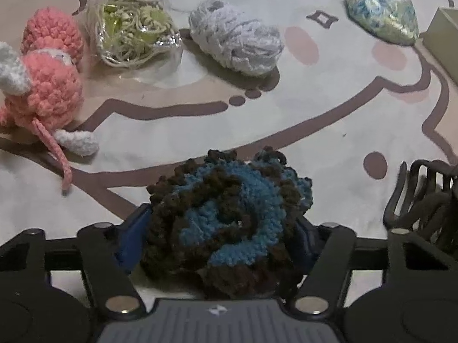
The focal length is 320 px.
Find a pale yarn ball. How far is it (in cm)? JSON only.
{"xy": [237, 37], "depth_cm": 22.4}
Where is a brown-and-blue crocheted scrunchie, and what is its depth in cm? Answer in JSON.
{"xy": [226, 222], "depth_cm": 13.0}
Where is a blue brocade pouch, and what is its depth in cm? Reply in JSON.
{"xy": [382, 10], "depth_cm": 28.5}
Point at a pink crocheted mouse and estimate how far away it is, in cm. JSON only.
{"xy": [42, 77], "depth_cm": 16.4}
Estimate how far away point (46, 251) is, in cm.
8.1
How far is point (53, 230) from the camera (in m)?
0.164
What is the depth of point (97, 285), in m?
0.067
